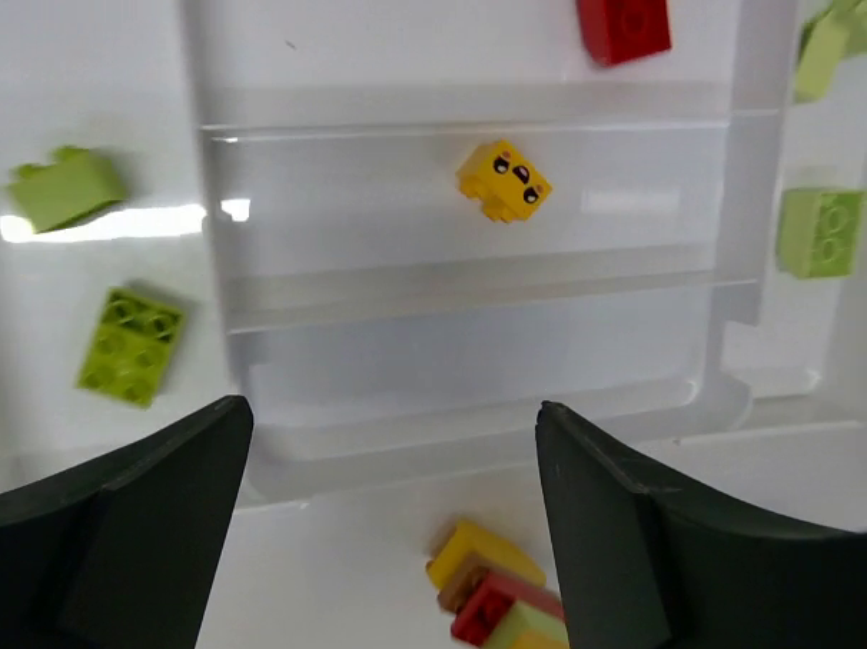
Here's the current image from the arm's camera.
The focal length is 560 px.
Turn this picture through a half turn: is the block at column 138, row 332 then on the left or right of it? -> right
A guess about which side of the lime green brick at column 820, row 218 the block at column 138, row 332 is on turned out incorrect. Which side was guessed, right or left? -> right
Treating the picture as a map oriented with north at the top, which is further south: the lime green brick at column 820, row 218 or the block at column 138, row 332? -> the block
